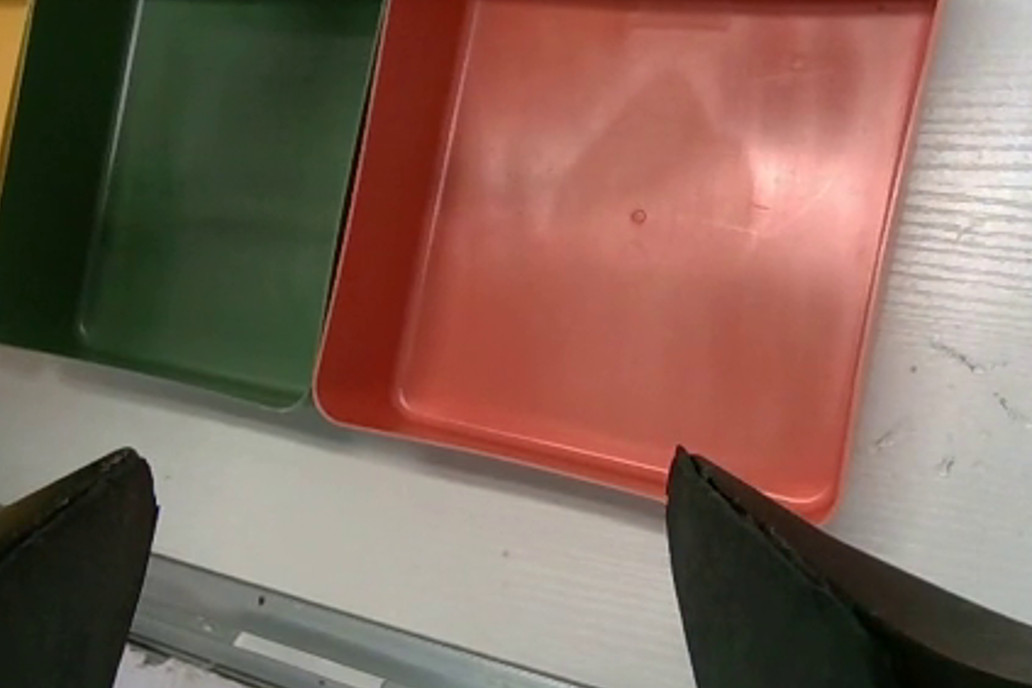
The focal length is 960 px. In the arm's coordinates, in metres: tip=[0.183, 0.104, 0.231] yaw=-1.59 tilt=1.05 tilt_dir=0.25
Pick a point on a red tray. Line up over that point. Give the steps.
Red tray: pixel (647, 91)
Going straight down, the gripper lands at: (688, 466)
Gap right in the picture ≈ -0.012 m
Gap up in the picture ≈ 0.143 m
Picture right, in the arm's axes = (cos(yaw), sin(yaw)) = (cos(-1.59), sin(-1.59)) = (-0.019, -1.000)
Picture up, in the arm's axes = (-sin(yaw), cos(yaw)) = (1.000, -0.019)
Move = gap right · picture right + gap up · picture up = -0.012 · (-0.019, -1.000) + 0.143 · (1.000, -0.019) = (0.143, 0.009) m
Target = tip + move = (0.183, 0.104) + (0.143, 0.009) = (0.326, 0.113) m
Distance to move = √(0.143² + 0.009²) = 0.143 m
Lined up to begin with (within 0.02 m)? 0.143 ≥ 0.02, so no
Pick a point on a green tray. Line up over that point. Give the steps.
Green tray: pixel (201, 37)
Going straight down, the gripper lands at: (688, 466)
Gap right in the picture ≈ -0.226 m
Gap up in the picture ≈ 0.204 m
Picture right, in the arm's axes = (cos(yaw), sin(yaw)) = (cos(-1.59), sin(-1.59)) = (-0.019, -1.000)
Picture up, in the arm's axes = (-sin(yaw), cos(yaw)) = (1.000, -0.019)
Move = gap right · picture right + gap up · picture up = -0.226 · (-0.019, -1.000) + 0.204 · (1.000, -0.019) = (0.208, 0.222) m
Target = tip + move = (0.183, 0.104) + (0.208, 0.222) = (0.391, 0.326) m
Distance to move = √(0.208² + 0.222²) = 0.304 m
Lined up to begin with (within 0.02 m)? 0.304 ≥ 0.02, so no
